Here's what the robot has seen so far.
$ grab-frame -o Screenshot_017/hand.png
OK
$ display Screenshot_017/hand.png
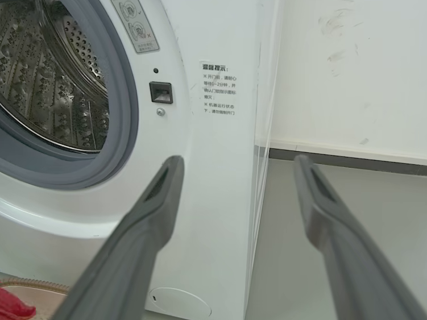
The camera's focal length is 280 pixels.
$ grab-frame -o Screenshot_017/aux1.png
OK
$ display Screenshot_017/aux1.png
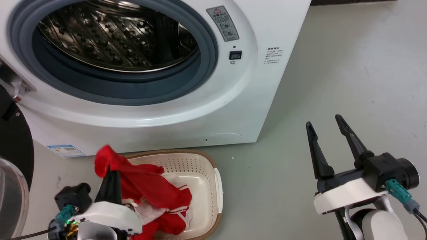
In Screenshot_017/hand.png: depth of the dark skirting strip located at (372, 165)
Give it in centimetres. 89.8 cm
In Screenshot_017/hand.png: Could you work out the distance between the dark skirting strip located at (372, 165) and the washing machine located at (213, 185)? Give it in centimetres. 78.4 cm
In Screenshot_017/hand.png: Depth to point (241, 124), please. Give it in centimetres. 26.6 cm
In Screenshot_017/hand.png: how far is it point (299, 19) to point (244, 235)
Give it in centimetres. 62.1 cm
